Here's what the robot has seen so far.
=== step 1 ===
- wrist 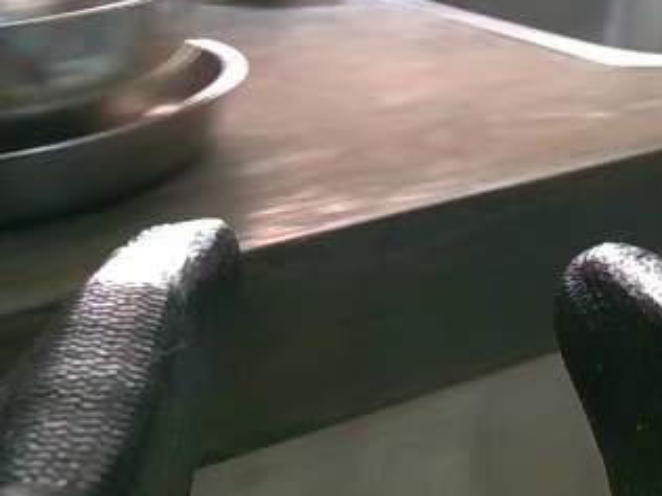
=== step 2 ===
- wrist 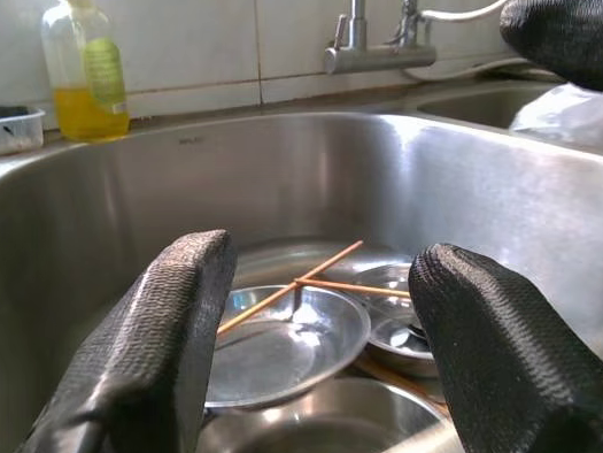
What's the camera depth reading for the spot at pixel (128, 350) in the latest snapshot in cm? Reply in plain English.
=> In camera coordinates, the spot at pixel (128, 350) in the latest snapshot has a depth of 6.1 cm.
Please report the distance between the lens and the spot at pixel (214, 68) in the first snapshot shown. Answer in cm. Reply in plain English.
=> The spot at pixel (214, 68) in the first snapshot shown appears at a camera distance of 35.0 cm.
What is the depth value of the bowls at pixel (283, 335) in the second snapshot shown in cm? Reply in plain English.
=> The distance between the camera and the bowls at pixel (283, 335) in the second snapshot shown comes out to 42.6 cm.
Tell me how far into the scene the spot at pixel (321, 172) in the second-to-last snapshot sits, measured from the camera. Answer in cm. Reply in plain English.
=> Seen from the camera, the spot at pixel (321, 172) in the second-to-last snapshot lies at a depth of 31.7 cm.
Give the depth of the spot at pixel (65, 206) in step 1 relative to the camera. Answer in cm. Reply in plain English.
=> The spot at pixel (65, 206) in step 1 lies at roughly 27.2 cm from the camera.
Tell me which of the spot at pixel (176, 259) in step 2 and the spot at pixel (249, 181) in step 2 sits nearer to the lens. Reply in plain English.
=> Of the spot at pixel (176, 259) in step 2 and the spot at pixel (249, 181) in step 2, nearest the camera position is the spot at pixel (176, 259) in step 2.
